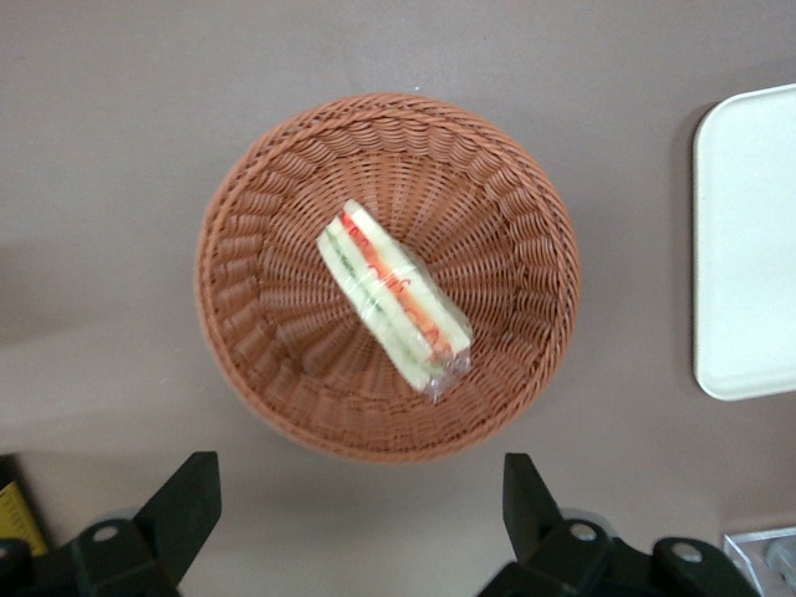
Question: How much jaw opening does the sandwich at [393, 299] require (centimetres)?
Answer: about 5.5 centimeters

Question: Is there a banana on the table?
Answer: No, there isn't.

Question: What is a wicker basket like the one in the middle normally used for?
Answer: Holding or serving food.

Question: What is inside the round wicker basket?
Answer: A wrapped sandwich.

